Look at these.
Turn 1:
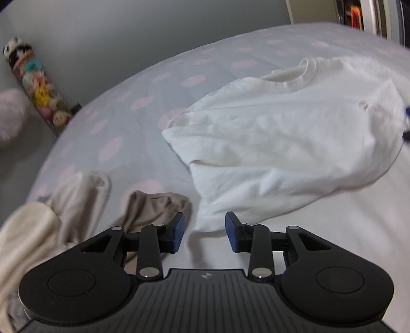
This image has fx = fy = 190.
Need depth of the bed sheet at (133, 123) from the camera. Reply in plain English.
It's about 0.370 m away.

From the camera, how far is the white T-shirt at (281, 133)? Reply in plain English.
0.207 m from the camera.

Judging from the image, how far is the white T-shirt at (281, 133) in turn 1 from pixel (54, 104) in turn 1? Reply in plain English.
Around 1.868 m, point to point.

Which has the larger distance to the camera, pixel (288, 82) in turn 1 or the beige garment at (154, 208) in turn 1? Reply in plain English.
The more distant is pixel (288, 82) in turn 1.

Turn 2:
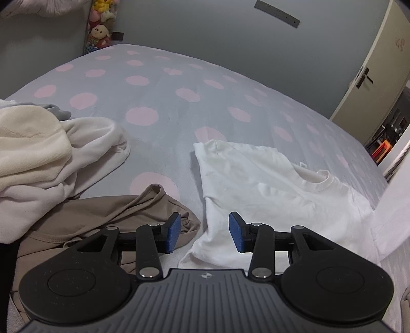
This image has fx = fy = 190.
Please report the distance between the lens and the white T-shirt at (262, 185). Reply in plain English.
I'd estimate 0.301 m.

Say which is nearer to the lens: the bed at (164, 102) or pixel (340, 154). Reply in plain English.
The bed at (164, 102), by the look of it.

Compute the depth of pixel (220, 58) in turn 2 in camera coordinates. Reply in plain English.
It's roughly 1.371 m from the lens.

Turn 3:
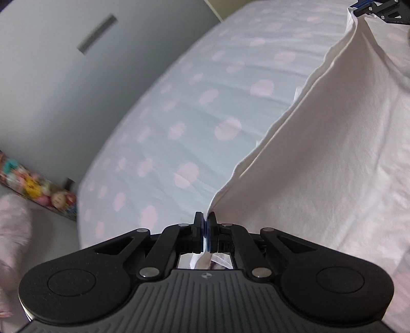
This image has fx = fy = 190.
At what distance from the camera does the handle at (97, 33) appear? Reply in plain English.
1.022 m or so.

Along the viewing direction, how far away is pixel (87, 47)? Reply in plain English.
Maybe 1.044 m.

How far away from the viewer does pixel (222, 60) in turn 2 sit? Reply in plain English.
Around 1.381 m.

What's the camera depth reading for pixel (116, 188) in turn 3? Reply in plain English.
Around 0.577 m.

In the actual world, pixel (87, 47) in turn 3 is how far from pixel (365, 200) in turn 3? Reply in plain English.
Looks like 1.759 m.

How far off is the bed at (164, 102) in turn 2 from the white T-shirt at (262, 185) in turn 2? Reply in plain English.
I get 0.272 m.

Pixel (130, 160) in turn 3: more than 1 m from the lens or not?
No

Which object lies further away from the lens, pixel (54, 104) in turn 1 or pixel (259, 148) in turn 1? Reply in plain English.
My answer is pixel (54, 104) in turn 1.

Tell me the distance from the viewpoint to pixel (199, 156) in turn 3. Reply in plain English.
It's about 0.404 m away.

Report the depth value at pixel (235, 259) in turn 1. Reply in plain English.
Close to 0.134 m.

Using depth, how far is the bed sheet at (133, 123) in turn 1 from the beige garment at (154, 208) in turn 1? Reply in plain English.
Around 0.239 m, point to point.

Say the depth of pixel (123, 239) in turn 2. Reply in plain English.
I'd estimate 0.085 m.

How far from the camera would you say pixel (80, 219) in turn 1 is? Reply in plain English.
Looks like 0.216 m.

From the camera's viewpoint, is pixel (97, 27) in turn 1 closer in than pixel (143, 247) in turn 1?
No

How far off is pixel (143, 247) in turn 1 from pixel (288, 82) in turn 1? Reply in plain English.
Close to 0.306 m.

